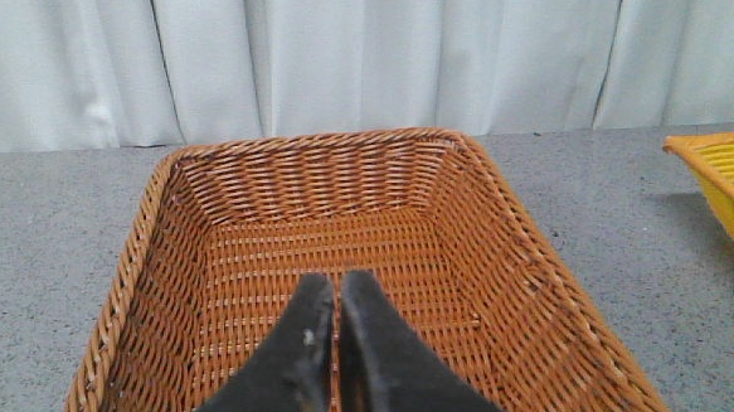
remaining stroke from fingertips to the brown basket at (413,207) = 0.351 m.
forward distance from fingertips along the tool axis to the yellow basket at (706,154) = 0.340 m.
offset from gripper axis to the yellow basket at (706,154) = Right 0.284 m, down 0.080 m.
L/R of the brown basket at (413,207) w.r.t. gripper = Right.
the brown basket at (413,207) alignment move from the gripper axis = Right 0.070 m, down 0.127 m.
